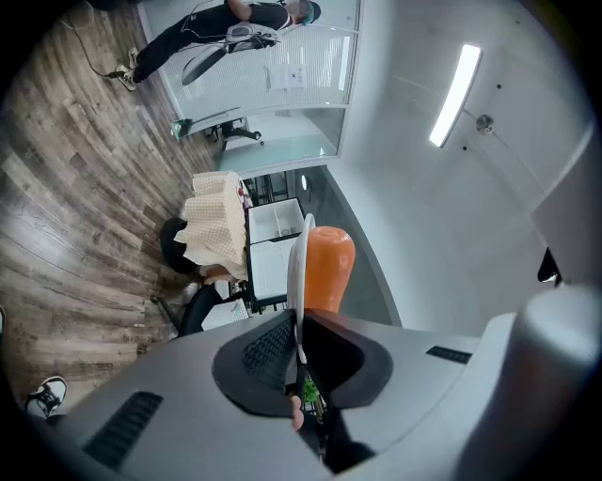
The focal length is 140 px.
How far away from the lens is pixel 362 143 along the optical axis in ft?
6.569

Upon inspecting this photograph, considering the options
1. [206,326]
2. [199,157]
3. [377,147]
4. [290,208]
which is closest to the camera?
[206,326]

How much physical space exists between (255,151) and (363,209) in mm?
2076

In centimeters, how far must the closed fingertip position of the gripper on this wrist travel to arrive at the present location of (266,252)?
69.4

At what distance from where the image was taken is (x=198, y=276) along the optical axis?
1210mm

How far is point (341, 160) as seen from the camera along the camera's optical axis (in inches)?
89.22

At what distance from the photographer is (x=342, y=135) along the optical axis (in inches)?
72.90

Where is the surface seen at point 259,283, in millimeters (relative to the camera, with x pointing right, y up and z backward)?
(-211, -219, -680)

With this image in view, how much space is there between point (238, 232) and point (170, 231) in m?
0.710

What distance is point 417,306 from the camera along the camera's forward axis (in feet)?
4.060

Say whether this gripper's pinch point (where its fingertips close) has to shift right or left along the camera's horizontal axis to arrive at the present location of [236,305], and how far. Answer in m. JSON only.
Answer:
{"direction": "left", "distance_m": 0.385}

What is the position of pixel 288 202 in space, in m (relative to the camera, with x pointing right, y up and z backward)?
(-0.100, 0.289, -1.075)

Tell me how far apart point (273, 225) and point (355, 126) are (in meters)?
1.985

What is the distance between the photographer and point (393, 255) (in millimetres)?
1541

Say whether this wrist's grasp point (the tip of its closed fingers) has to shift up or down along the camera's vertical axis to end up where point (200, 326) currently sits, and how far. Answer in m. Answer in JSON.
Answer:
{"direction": "down", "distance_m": 0.419}

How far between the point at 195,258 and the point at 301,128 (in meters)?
3.082

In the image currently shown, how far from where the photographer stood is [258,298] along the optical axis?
0.638 meters

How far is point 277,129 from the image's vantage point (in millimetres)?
2463

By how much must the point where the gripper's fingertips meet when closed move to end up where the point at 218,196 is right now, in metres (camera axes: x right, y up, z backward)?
(-0.450, 0.284, -0.573)

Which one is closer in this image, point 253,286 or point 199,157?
point 253,286

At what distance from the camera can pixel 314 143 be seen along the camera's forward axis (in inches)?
91.70

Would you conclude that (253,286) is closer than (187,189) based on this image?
Yes

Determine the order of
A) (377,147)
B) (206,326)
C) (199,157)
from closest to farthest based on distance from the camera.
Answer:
(206,326), (199,157), (377,147)

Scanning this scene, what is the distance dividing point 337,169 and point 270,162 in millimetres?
1141

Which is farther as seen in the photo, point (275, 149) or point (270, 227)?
point (275, 149)

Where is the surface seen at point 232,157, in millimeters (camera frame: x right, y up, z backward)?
(-1227, 1484, -2201)

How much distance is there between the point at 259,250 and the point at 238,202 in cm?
41.3
